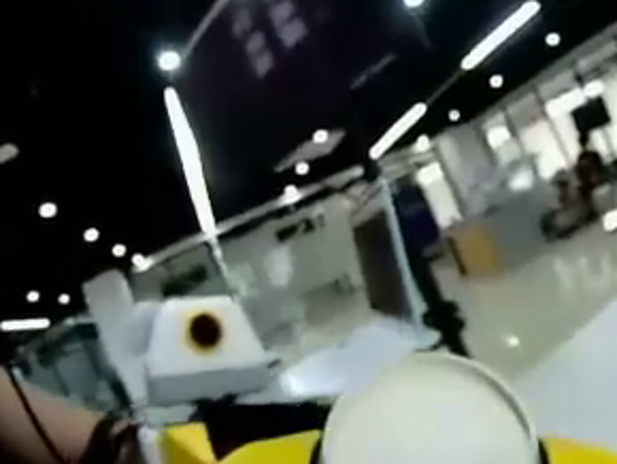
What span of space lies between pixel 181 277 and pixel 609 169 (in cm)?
591.8

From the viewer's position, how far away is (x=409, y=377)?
106 millimetres

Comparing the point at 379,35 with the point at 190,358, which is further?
the point at 379,35

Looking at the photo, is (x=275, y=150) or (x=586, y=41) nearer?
(x=275, y=150)

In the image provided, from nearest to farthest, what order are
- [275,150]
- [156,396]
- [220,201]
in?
[156,396]
[275,150]
[220,201]

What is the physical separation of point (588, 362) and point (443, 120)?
538.5 centimetres

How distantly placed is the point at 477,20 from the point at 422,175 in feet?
7.17

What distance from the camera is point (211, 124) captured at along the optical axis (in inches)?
36.21

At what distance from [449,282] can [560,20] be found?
387.2 centimetres

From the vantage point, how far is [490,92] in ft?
17.13

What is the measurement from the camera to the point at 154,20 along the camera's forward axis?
8.935ft

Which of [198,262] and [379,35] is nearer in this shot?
[379,35]

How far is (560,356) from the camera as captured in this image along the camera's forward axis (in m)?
0.66

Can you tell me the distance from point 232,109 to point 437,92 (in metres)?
5.25

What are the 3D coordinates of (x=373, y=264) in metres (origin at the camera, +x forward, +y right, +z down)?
(0.825, 0.119, 0.061)

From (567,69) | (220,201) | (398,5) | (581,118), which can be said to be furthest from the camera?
(220,201)

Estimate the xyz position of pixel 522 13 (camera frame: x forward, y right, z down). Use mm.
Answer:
(3830, 2033, -2261)

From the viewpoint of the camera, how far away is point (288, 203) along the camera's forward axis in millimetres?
6480

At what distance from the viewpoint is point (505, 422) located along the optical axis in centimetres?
9.1

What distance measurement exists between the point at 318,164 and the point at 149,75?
3476 mm

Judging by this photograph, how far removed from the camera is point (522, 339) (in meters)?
2.94

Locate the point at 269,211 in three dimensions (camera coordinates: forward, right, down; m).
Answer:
(6.463, -0.567, -0.285)

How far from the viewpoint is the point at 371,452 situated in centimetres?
9.5
